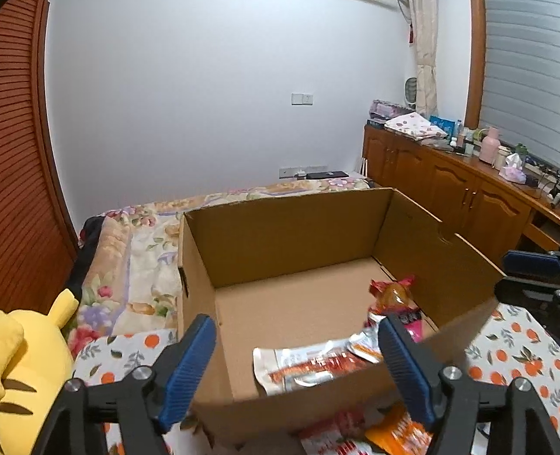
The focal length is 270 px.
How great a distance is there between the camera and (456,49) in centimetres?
132.5

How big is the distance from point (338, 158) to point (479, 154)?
1181 millimetres

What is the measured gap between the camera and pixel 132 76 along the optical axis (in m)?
1.40

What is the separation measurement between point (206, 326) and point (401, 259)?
1.097ft

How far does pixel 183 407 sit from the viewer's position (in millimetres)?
70

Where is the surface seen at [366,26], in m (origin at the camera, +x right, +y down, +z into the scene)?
(0.660, -1.663, 1.632)

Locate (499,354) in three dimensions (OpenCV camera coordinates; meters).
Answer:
(0.294, 0.165, 0.236)

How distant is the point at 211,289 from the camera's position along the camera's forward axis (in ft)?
1.13

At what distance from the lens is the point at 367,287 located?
1.202 feet

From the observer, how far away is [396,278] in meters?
0.38

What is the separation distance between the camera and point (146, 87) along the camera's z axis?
1.48 meters

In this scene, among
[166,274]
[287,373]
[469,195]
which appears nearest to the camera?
[287,373]

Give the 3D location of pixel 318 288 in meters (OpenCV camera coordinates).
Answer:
(0.054, 0.086, 0.367)

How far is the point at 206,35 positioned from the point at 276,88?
0.66 meters

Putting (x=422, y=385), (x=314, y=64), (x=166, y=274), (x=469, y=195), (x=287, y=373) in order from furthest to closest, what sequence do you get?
(x=314, y=64)
(x=469, y=195)
(x=166, y=274)
(x=287, y=373)
(x=422, y=385)

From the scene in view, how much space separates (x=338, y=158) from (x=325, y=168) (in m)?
0.15

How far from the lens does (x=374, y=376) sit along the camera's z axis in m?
0.16

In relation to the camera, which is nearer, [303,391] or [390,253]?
[303,391]

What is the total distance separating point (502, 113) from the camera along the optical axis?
1205mm

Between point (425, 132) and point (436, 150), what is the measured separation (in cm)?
16.8

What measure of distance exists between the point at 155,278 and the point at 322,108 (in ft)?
5.78

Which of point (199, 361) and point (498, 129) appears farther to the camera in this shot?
point (498, 129)

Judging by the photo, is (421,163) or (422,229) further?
(421,163)
